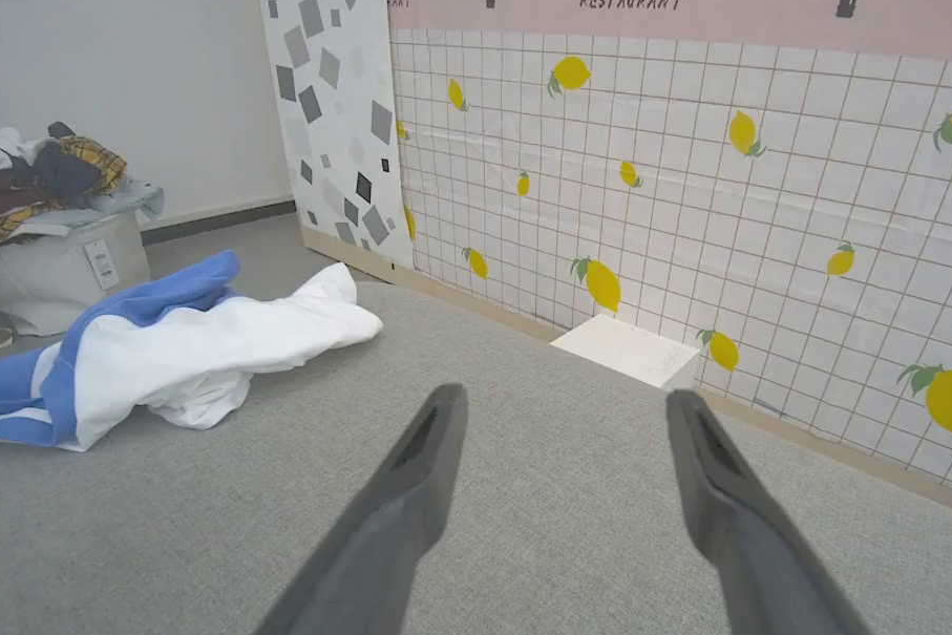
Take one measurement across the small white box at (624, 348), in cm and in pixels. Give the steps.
True size ≈ 24.5 cm
Opposite edges: (571, 329), (696, 374)
Size in pixels = √((696 − 571)² + (374 − 329)²) = 133 px
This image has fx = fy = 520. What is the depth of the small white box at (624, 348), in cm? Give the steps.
Distance from the camera = focal length × true size ÷ size in pixels = 520 × 24.5 ÷ 133 = 95.8 cm
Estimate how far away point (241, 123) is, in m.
1.805
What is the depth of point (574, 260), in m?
1.051
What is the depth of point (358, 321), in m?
0.440
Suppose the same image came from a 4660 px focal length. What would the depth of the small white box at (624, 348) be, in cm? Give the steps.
Distance from the camera = focal length × true size ÷ size in pixels = 4660 × 24.5 ÷ 133 = 858.4 cm
